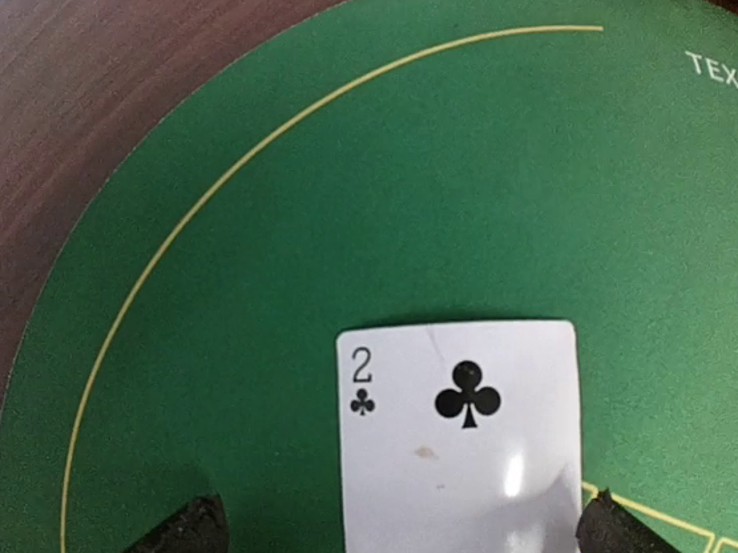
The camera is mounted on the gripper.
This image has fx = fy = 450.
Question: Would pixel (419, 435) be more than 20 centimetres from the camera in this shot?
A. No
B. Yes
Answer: A

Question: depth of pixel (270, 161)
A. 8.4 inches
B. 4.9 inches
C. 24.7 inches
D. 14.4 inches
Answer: B

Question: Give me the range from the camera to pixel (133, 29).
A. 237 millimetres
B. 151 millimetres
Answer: B

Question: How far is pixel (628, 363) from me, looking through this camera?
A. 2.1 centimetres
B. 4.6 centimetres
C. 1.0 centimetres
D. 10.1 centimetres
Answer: D

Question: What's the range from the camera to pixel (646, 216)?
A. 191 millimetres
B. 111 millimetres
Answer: B

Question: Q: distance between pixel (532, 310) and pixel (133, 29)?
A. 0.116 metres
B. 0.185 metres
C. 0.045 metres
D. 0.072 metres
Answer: B

